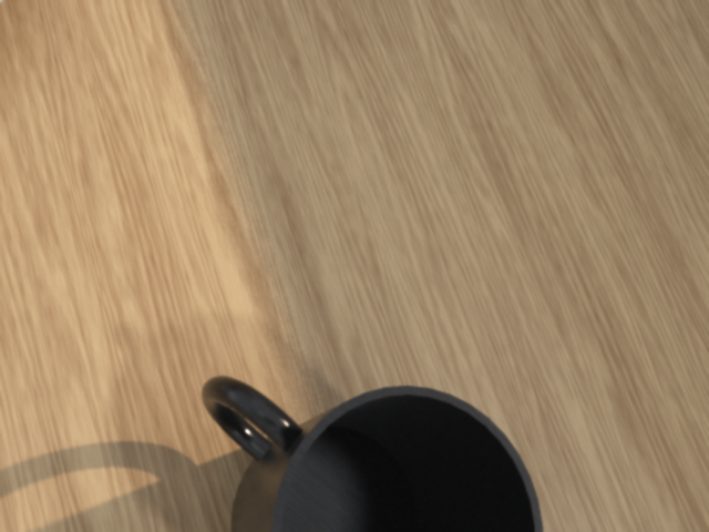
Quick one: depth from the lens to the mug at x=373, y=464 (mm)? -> Its depth is about 316 mm.
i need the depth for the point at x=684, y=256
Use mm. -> Maybe 415 mm.
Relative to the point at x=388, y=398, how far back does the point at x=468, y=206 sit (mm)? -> My estimate is 158 mm.
